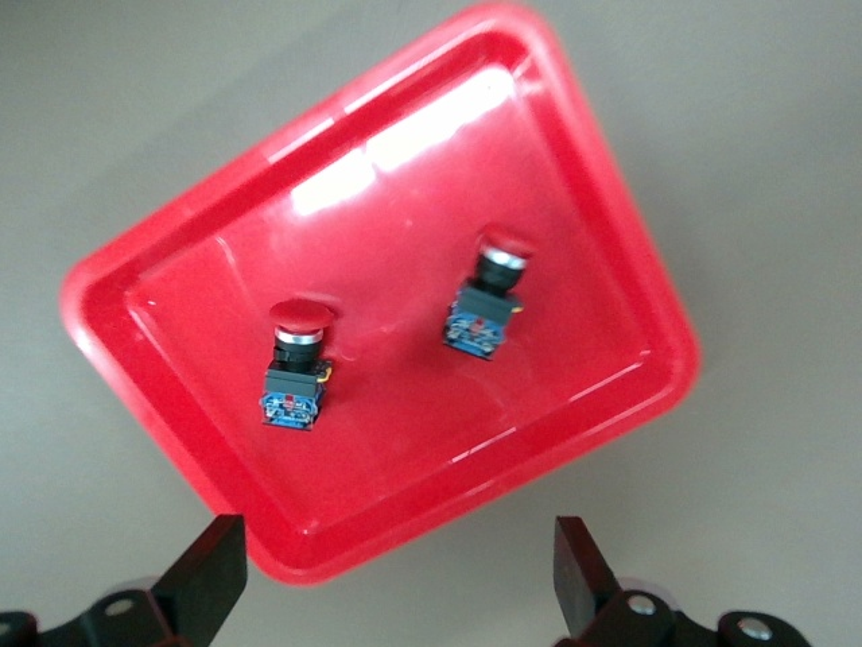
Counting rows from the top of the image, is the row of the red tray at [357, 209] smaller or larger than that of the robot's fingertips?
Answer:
Smaller.
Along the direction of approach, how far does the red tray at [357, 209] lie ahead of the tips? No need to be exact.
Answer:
Approximately 7 in.
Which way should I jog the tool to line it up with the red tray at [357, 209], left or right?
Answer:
Left.
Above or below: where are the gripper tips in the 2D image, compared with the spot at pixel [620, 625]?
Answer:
Above.
